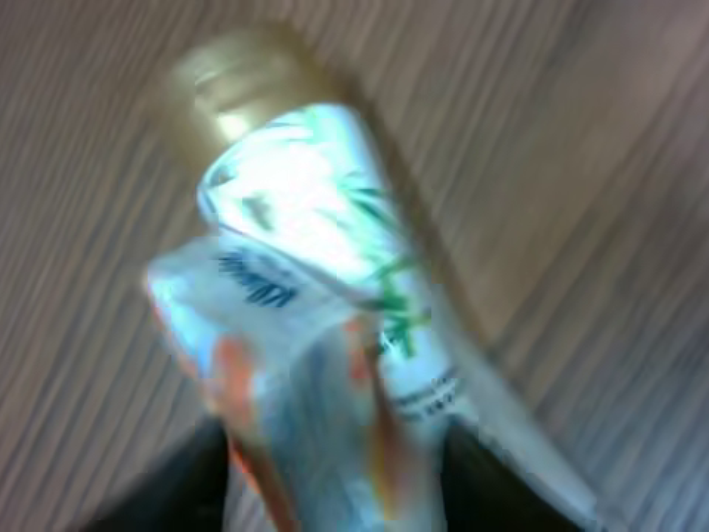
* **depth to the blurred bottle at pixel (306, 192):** 12.7 centimetres
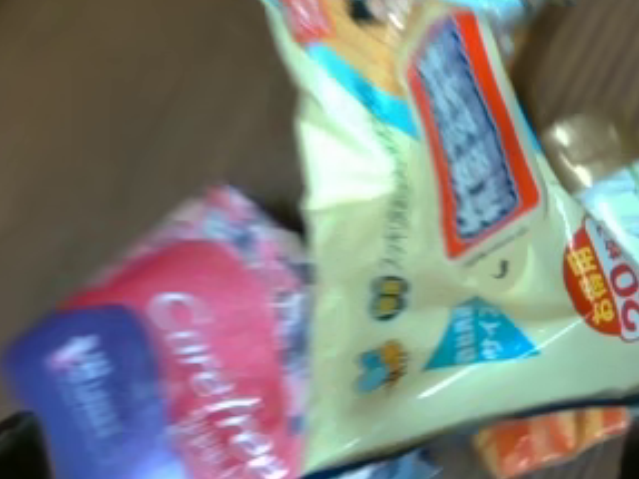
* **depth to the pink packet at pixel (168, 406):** 26.6 centimetres
